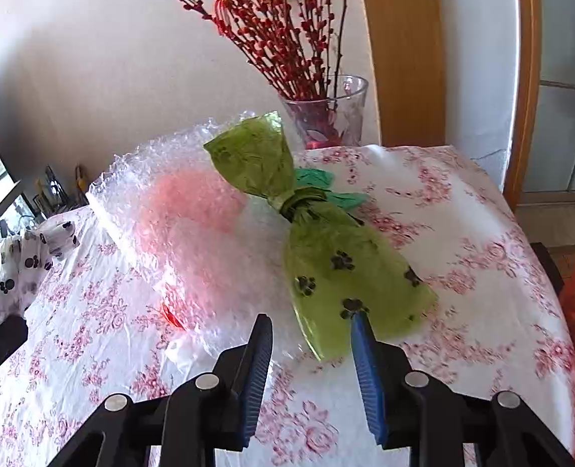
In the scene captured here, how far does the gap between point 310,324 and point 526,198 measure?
1359mm

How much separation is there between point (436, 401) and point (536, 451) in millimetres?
31

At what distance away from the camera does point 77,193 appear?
0.960m

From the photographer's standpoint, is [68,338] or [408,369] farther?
[68,338]

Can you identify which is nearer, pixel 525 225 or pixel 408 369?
pixel 408 369

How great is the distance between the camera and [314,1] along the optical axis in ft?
1.048

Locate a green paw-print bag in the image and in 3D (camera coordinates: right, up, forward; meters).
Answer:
[343,289], at (0.034, -0.034, 0.184)

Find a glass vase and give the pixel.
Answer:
(333, 114)

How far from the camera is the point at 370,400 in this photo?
7.8 cm

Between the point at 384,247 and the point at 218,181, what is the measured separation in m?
0.127

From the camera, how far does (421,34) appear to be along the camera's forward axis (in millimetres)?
511

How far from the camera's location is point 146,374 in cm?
18.8

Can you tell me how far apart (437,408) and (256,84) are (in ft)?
2.485

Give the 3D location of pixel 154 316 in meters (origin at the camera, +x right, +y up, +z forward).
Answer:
(-0.108, -0.065, 0.226)

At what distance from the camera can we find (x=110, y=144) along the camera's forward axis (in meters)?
0.850

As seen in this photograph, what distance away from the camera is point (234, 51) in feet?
2.084

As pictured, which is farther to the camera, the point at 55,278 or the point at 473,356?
the point at 55,278

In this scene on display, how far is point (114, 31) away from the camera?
59.5 cm

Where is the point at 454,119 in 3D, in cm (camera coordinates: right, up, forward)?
(40.4, 28.6, 64.5)
